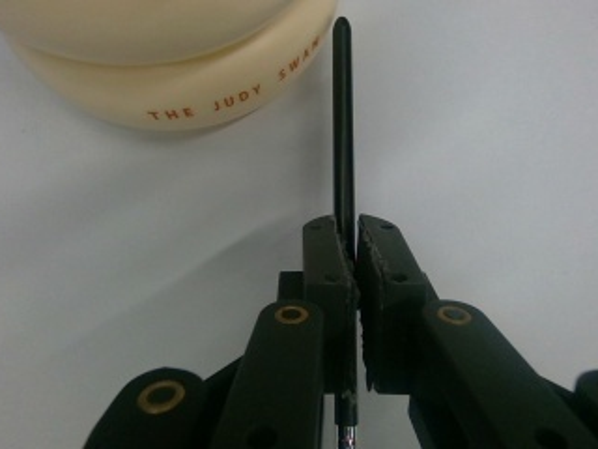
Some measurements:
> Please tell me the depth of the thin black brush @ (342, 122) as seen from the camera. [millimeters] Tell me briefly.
Relative to the camera, the thin black brush @ (342, 122) sits at a depth of 98mm.
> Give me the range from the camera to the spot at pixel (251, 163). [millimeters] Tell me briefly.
Along the camera's viewing axis, the spot at pixel (251, 163) is 131mm out.
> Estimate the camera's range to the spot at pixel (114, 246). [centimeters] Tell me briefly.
From the lens, the spot at pixel (114, 246) is about 12.5cm away.
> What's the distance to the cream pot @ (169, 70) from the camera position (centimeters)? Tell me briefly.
The cream pot @ (169, 70) lies at roughly 10.0cm from the camera.
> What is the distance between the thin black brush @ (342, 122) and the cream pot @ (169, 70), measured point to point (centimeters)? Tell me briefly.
The distance from the thin black brush @ (342, 122) to the cream pot @ (169, 70) is 4.4cm.
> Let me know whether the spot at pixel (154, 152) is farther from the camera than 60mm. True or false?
True.
